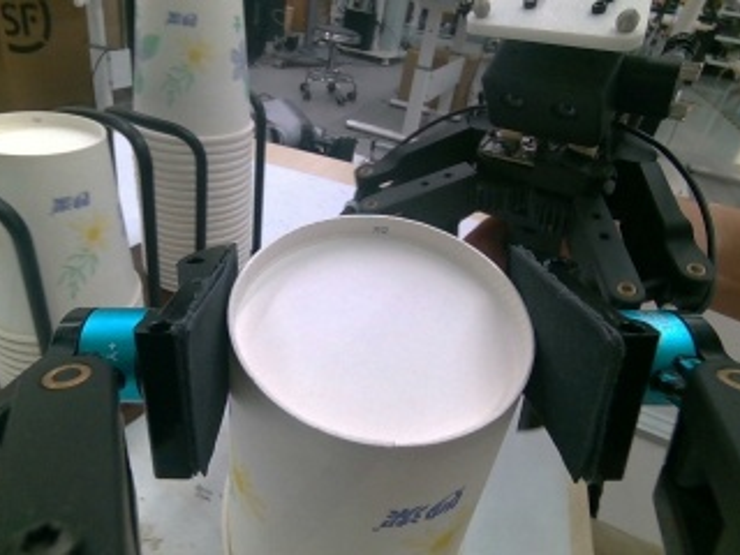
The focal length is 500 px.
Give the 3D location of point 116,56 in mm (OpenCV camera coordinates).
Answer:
(-1027, -897, 1943)

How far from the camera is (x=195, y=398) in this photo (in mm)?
75

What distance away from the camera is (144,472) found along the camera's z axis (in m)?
0.223

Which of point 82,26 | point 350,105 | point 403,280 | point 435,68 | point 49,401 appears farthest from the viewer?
point 350,105

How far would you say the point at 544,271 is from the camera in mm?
96

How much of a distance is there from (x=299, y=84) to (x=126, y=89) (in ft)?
4.903

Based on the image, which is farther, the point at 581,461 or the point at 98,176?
the point at 98,176

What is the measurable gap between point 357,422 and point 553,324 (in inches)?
1.57

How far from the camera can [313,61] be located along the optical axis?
3765mm

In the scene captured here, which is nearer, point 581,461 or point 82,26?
point 581,461

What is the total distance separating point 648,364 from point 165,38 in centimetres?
25.9

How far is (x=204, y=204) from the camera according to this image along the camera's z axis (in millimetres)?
265

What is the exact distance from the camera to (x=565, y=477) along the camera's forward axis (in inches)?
10.63

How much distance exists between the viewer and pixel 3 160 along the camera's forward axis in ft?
0.558

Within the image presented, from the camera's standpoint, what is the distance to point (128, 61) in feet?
6.519

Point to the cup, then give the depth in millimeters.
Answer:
(378, 391), 77 millimeters

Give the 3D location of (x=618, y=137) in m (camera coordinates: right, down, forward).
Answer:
(0.089, -0.050, 0.188)

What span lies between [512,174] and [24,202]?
18.3 centimetres
